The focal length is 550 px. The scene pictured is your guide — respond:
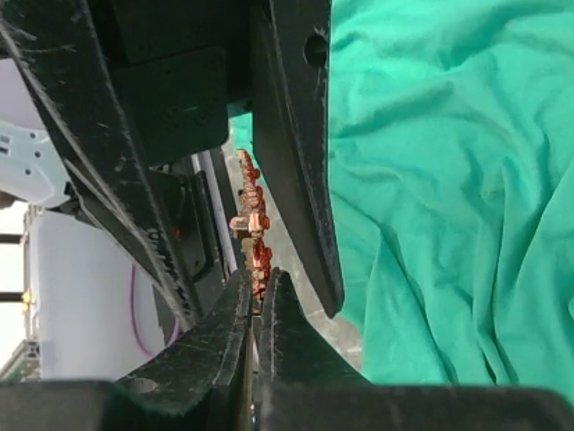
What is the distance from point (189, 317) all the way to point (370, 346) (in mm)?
234

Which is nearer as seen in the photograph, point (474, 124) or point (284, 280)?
point (284, 280)

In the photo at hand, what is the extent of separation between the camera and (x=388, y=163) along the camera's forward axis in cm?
40.5

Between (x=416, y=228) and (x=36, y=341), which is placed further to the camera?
(x=36, y=341)

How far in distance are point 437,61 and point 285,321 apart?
0.329 m

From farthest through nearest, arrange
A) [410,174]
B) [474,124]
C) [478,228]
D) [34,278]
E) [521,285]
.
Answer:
[34,278], [410,174], [474,124], [478,228], [521,285]

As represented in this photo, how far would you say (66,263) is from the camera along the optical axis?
0.878 meters

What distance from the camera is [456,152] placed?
14.25 inches

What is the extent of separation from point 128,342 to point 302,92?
58.3cm

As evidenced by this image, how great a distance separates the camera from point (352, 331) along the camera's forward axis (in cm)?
41.4

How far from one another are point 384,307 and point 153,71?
0.842 feet

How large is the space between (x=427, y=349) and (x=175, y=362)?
289 millimetres

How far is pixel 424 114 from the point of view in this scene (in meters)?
0.388

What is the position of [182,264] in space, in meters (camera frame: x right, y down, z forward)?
(-0.030, 0.014, 0.158)

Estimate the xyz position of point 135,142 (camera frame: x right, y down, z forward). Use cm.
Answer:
(-4.1, -2.0, 14.7)

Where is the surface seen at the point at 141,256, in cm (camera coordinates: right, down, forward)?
(-4.8, 1.4, 17.9)

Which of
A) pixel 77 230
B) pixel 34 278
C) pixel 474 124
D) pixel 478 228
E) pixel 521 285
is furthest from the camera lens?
pixel 34 278

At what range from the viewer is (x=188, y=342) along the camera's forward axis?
0.094 meters

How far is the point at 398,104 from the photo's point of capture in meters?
0.399

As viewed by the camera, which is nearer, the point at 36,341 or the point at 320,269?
the point at 320,269

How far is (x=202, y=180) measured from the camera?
610 mm

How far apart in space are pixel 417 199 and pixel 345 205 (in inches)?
2.64

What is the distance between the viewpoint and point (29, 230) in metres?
1.067
